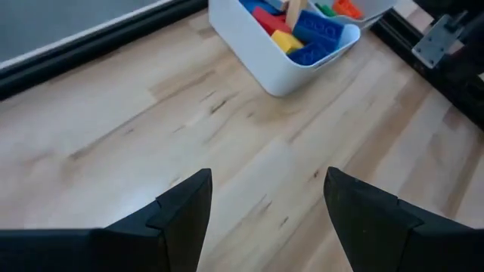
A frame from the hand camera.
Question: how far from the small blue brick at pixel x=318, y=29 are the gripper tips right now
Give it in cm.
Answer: 29.6 centimeters.

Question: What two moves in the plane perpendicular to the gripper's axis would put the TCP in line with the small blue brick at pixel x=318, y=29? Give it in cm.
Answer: 9.1 centimeters right; 8.2 centimeters up.

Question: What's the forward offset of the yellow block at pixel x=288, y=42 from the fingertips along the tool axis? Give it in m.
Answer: 0.229 meters.

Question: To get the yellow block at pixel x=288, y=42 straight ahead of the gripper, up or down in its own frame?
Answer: Up.

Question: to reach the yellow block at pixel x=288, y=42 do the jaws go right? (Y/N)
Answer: Y.

